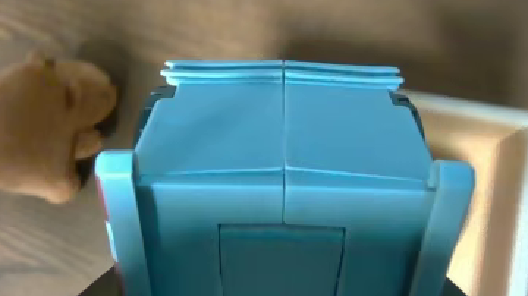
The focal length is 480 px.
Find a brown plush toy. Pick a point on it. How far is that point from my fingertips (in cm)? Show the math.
Where the fingertips would meet: at (274, 288), depth ≈ 9.5 cm
Brown plush toy: at (50, 98), depth ≈ 34.0 cm
Ahead = object depth − fingertip depth = 34.0 − 9.5 = 24.5 cm
Right of the fingertips ≈ -16.1 cm
Down from the fingertips ≈ -4.5 cm
Total distance = √(ahead² + right² + down²) = √(24.5² + (-16.1)² + (-4.5)²) = 29.7 cm
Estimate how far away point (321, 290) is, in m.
0.07
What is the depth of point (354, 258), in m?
0.07
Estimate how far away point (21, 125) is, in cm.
33.5
